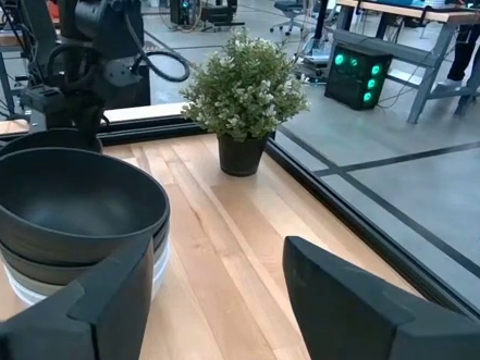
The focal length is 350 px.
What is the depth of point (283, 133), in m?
3.009
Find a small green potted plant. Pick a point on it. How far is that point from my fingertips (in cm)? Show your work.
Where the fingertips would meet: pixel (223, 255), depth ≈ 10.9 cm
Small green potted plant: pixel (244, 92), depth ≈ 49.3 cm
Forward = object depth − fingertip depth = 49.3 − 10.9 = 38.4 cm
Right of the fingertips ≈ 6.7 cm
Down from the fingertips ≈ -16.3 cm
Distance = √(forward² + right² + down²) = √(38.4² + 6.7² + (-16.3)²) = 42.3 cm
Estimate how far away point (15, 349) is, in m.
0.037
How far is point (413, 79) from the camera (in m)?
3.824
